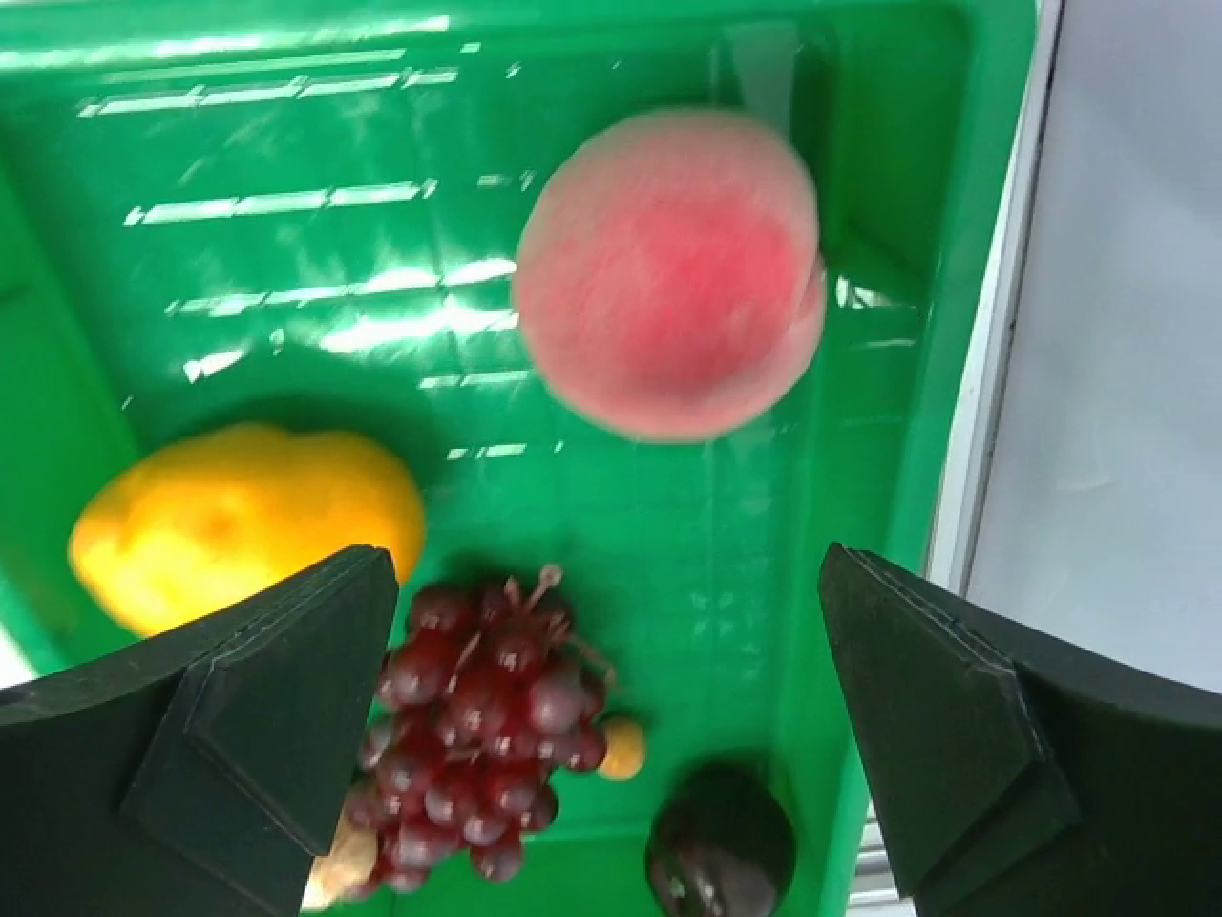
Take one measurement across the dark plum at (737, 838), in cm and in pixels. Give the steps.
Actual span ≈ 6.0 cm
Endpoints: (650, 838), (793, 838)
Span in pixels = 793 - 650 = 143 px
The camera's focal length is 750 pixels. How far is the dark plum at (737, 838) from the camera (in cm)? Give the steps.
Depth = focal length × actual span / span in pixels = 750 × 6.0 / 143 = 31.5 cm
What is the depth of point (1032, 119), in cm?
22.5
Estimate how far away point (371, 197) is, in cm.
19.4
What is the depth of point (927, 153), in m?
0.150
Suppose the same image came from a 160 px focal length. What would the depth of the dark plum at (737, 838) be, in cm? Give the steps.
Depth = focal length × actual span / span in pixels = 160 × 6.0 / 143 = 6.7 cm
